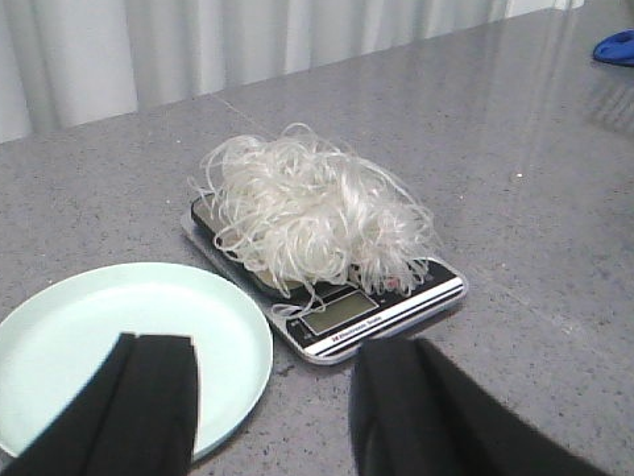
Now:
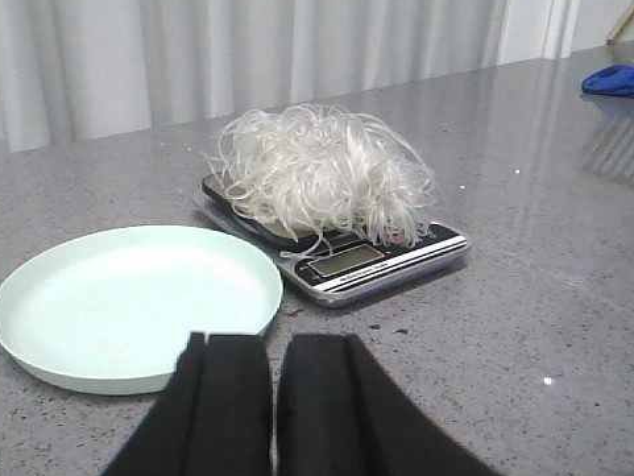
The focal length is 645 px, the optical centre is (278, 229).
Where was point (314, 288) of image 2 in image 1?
[305, 350]
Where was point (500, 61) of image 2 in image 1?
[509, 11]
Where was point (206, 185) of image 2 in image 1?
[194, 211]
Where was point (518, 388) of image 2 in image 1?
hidden
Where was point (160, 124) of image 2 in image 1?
[147, 105]
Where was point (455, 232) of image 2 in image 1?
[452, 273]
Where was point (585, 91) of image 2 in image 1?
[596, 59]
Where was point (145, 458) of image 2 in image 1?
on the gripper
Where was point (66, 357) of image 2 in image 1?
hidden
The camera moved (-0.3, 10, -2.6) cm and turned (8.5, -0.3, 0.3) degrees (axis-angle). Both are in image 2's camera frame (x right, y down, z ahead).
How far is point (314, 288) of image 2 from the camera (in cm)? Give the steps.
Match in image 1: (305, 350)
Lens distortion: small
Without the rotation = (305, 350) rotated by (-8.5, 0.3, -0.3) degrees = (310, 453)
Shift in y = 453 - 288 = 165 px
Pixels from centre = 453 - 229 = 224 px
Depth = (focal length * move down - pixels from centre * move ahead) / shift = (645 * 10 - 224 * (-2.6)) / 165 = (6450 - (-582.4)) / 165 = 7032.4 / 165 = 42.6 cm
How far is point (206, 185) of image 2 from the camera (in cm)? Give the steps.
Match in image 1: (194, 211)
Lens distortion: small
Without the rotation = (194, 211) rotated by (-8.5, 0.3, -0.3) degrees = (197, 307)
Shift in y = 307 - 185 = 122 px
Pixels from centre = 307 - 229 = 78 px
Depth = (focal length * move down - pixels from centre * move ahead) / shift = (645 * 10 - 78 * (-2.6)) / 122 = (6450 - (-202.8)) / 122 = 6652.8 / 122 = 54.5 cm
